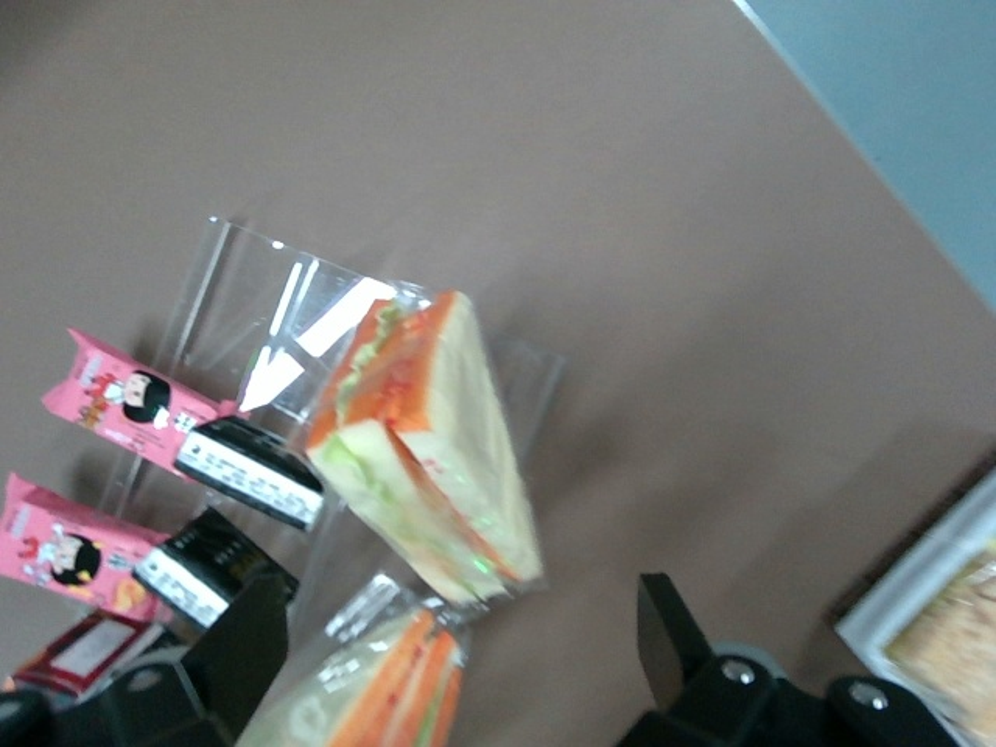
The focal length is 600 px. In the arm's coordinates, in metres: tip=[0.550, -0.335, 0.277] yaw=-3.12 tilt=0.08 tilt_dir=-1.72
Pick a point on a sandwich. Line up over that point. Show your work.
Sandwich: pixel (442, 442)
Going straight down, the gripper lands at: (476, 512)
Error right in the picture: about -0.009 m
Error up in the picture: about 0.031 m
Picture right, in the arm's axes = (cos(yaw), sin(yaw)) = (cos(-3.12), sin(-3.12)) = (-1.000, -0.022)
Picture up, in the arm's axes = (-sin(yaw), cos(yaw)) = (0.022, -1.000)
Move = error right * picture right + error up * picture up = -0.009 * (-1.000, -0.022) + 0.031 * (0.022, -1.000) = (0.010, -0.031) m
New position = tip + move = (0.550, -0.335) + (0.010, -0.031) = (0.560, -0.366) m
Length of the move = sqrt(0.010^2 + (-0.031)^2) = 0.033 m
Already lined up (within 0.02 m)? 0.033 >= 0.02, so no
